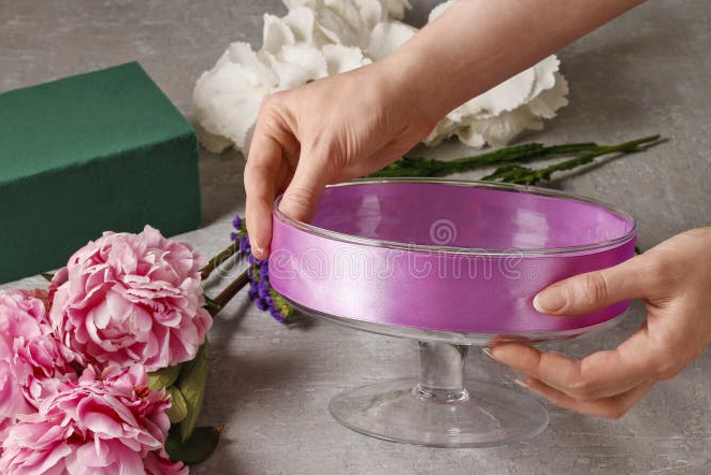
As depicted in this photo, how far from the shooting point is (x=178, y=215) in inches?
49.4

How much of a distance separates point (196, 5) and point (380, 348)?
39.0 inches

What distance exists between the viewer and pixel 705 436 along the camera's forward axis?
3.03ft

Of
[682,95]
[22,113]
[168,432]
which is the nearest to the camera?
[168,432]

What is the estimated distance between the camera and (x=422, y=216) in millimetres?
1007

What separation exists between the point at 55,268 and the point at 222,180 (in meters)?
0.27

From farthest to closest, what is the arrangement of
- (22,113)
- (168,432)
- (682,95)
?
(682,95), (22,113), (168,432)

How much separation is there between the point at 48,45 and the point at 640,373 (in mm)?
1259

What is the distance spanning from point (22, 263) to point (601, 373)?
2.34 ft

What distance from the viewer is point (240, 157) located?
142 centimetres

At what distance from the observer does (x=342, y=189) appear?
0.97 meters

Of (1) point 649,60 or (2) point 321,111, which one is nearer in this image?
(2) point 321,111

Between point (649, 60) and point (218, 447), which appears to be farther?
point (649, 60)

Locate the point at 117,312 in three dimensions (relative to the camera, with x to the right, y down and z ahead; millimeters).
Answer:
(-197, 62, 834)

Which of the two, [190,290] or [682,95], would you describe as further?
[682,95]

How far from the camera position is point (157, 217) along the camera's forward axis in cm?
124

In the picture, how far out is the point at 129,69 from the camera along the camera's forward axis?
55.2 inches

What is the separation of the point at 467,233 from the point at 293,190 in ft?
0.73

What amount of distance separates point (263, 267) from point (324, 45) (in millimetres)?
416

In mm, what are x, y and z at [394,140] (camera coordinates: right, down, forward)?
(40, -99, 1015)

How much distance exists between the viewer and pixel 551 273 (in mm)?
761

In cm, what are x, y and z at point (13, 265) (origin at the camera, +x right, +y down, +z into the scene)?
(-40, 3, 118)

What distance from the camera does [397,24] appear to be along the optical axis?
57.3 inches
